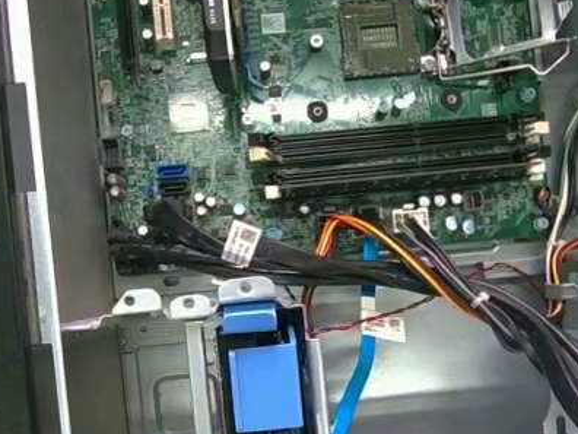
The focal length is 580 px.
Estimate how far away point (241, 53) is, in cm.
28.8
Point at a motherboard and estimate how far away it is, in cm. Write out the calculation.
Position in the image: (276, 94)
Endpoints: (97, 91), (539, 91)
Span in pixels = 539 - 97 = 442 px
True span: about 24.5 cm
Depth = focal length * true span / span in pixels = 580 * 24.5 / 442 = 32.1 cm
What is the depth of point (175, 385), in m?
0.332
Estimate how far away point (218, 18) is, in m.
0.250
